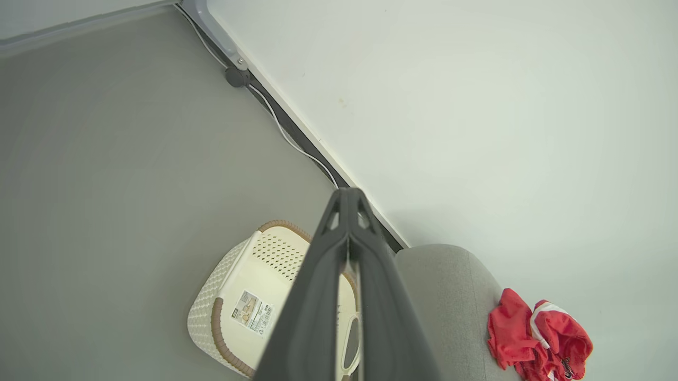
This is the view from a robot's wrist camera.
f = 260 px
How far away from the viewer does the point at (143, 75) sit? About 45.8 centimeters.
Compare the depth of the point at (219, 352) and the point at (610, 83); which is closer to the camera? The point at (219, 352).
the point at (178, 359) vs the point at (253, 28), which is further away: The point at (253, 28).
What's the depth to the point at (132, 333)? About 33.4 centimeters.
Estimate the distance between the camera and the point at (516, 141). About 58.2 centimeters.
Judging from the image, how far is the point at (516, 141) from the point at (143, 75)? About 78.1 centimeters.
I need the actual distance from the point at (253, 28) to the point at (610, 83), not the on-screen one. About 72.3 centimeters.
